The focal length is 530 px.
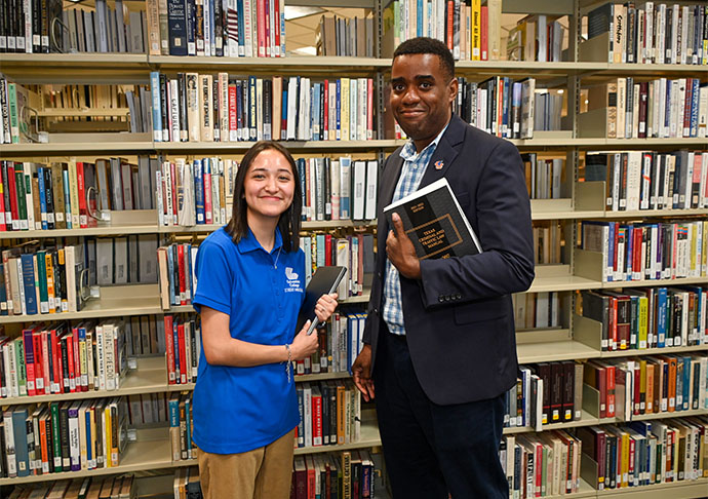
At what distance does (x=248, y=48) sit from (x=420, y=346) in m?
1.52

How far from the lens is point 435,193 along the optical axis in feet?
4.79

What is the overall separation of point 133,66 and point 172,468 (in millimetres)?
1943

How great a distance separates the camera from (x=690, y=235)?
2.67 metres

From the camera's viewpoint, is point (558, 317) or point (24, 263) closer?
point (24, 263)

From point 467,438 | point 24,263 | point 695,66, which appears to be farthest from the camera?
point 695,66

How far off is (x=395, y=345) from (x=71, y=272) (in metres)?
1.47

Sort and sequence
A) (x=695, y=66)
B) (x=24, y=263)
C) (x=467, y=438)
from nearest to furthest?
(x=467, y=438)
(x=24, y=263)
(x=695, y=66)

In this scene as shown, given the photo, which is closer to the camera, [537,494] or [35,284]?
[35,284]

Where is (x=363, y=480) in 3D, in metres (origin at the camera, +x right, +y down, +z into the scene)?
(0.05, 1.11, 2.55)

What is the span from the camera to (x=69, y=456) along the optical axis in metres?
2.33

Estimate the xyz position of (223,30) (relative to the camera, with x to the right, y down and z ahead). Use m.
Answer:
(-0.56, -0.94, 2.27)

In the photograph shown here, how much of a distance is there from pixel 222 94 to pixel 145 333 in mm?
1245

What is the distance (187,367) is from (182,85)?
1.23 m

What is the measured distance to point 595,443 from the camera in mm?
2709

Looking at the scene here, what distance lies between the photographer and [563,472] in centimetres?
271

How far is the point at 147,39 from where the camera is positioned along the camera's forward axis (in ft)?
7.33

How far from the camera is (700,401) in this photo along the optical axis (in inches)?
109

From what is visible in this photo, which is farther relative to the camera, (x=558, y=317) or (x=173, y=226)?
(x=558, y=317)

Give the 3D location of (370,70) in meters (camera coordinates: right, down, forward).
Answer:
(0.08, -0.86, 2.53)

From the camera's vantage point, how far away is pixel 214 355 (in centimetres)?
156

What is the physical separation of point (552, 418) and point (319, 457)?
1190mm

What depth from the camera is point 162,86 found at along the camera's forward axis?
7.39ft
